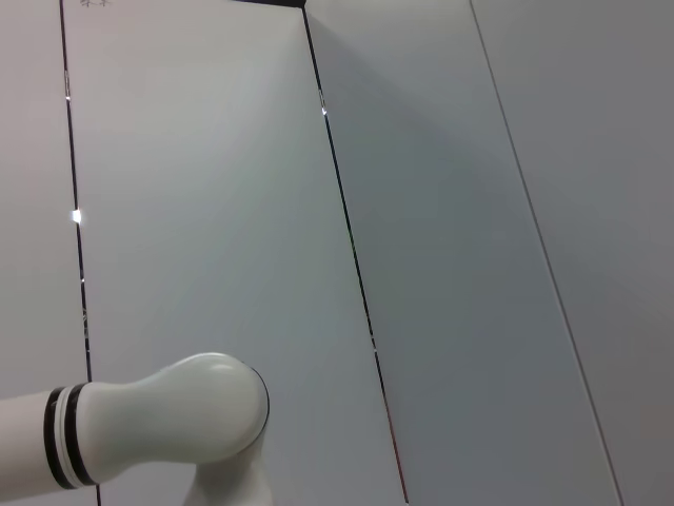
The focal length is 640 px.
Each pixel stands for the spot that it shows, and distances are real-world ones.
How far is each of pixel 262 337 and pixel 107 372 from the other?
8.18 inches

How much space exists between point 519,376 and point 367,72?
0.51 metres

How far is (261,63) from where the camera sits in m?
1.09

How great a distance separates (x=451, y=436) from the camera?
0.79m

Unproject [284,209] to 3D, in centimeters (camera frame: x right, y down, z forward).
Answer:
(-9.3, -7.2, 100.1)

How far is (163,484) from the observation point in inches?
31.29

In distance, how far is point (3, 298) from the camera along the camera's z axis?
0.81 metres

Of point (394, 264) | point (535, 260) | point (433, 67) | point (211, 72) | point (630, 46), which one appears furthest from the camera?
point (211, 72)

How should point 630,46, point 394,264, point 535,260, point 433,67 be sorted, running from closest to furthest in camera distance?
point 630,46
point 535,260
point 433,67
point 394,264

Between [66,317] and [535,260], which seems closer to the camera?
[535,260]

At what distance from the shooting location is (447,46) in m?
0.77

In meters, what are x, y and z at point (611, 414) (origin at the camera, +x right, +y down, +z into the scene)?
(0.235, 0.141, 0.567)

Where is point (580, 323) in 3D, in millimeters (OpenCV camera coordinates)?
(219, 63, 594)

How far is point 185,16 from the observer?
1.07 metres

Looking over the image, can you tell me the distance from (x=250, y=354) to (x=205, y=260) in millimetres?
151

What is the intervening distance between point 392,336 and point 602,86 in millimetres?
468

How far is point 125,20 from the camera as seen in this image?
102.4 centimetres

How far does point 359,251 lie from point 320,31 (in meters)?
0.40

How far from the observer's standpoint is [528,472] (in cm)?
66.9

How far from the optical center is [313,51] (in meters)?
1.14

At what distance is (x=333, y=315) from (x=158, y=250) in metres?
0.27

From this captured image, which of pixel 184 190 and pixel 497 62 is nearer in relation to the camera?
pixel 497 62

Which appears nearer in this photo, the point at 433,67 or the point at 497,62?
the point at 497,62
